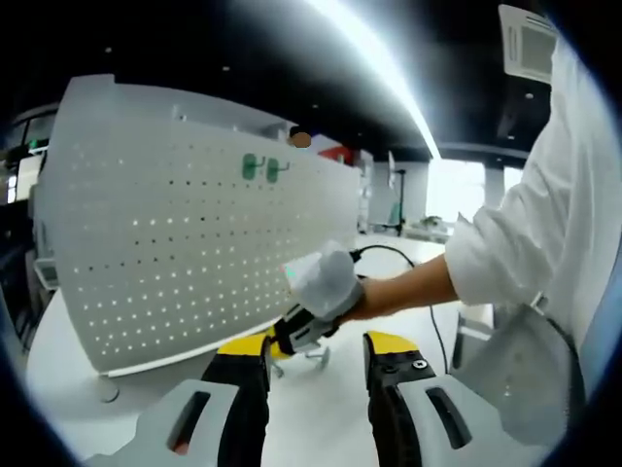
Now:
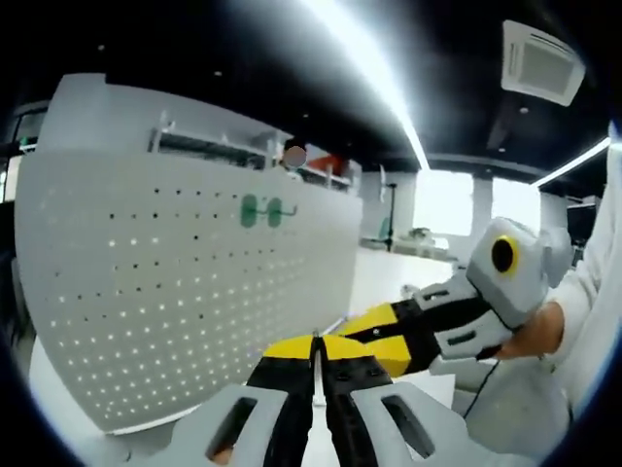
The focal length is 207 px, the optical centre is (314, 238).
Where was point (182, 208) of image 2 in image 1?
[190, 167]
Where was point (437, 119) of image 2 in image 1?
[446, 107]
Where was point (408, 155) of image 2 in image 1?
[419, 144]
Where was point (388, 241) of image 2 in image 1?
[398, 227]
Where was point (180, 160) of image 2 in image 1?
[192, 127]
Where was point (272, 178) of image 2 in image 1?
[270, 145]
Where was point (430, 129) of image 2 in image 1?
[439, 119]
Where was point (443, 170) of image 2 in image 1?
[454, 160]
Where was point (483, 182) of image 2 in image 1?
[494, 171]
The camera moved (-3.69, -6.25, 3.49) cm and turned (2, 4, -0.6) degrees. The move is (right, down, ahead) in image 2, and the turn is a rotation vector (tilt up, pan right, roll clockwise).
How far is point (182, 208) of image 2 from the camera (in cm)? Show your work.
Match in image 1: (190, 167)
Lens distortion: too large to triangulate
Estimated depth ~ 19.3 cm
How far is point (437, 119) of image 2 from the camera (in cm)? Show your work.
Match in image 1: (446, 107)
Lens distortion: too large to triangulate
Estimated depth ~ 261.2 cm
